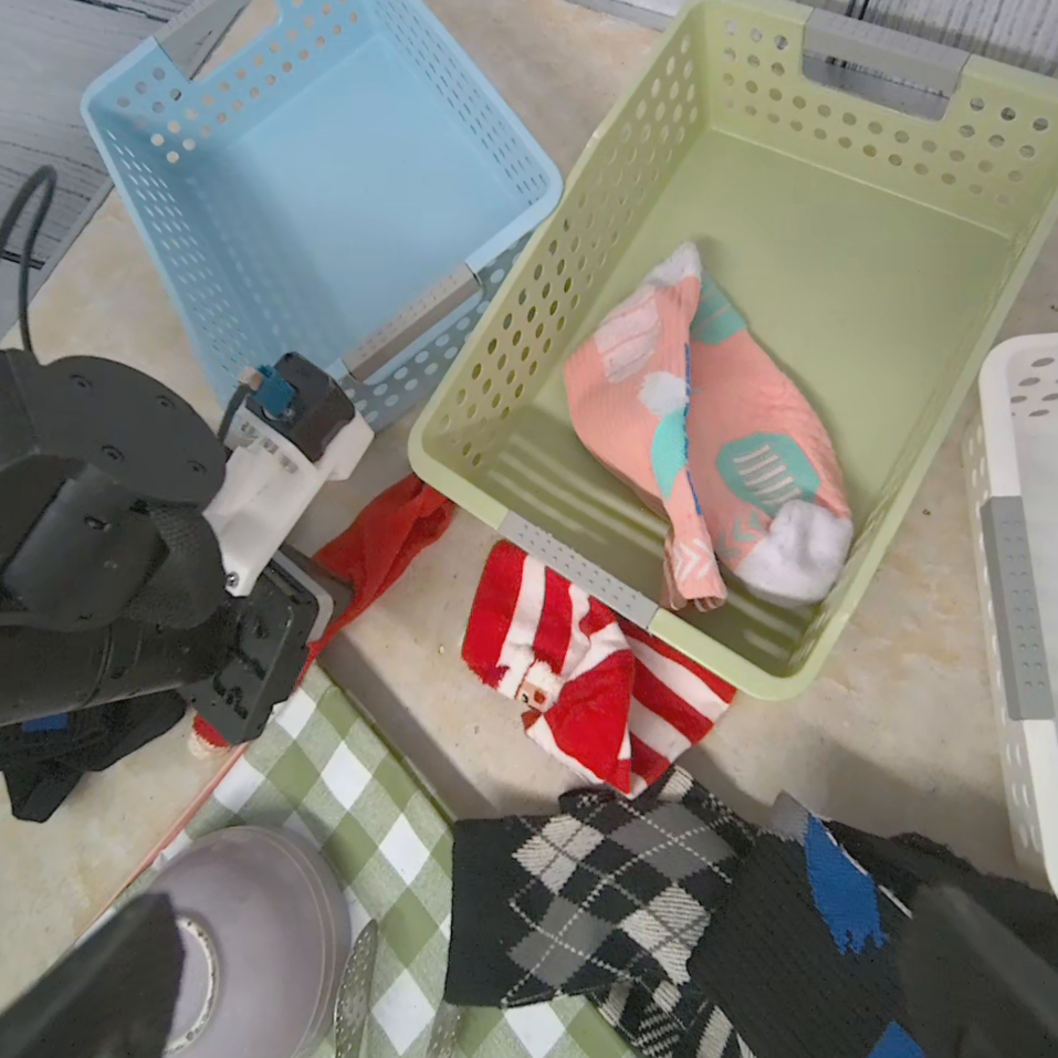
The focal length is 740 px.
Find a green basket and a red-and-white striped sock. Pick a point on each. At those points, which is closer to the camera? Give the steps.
Green basket: pixel (605, 239), depth ≈ 41.8 cm
Red-and-white striped sock: pixel (580, 676), depth ≈ 35.1 cm
Comparison: 35.1 < 41.8
Closer: red-and-white striped sock
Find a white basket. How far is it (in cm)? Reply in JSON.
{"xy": [1017, 584], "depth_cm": 28.2}
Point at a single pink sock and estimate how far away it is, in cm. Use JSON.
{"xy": [719, 421], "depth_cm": 37.7}
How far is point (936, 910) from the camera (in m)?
0.087
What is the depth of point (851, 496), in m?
0.376
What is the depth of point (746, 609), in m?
0.368
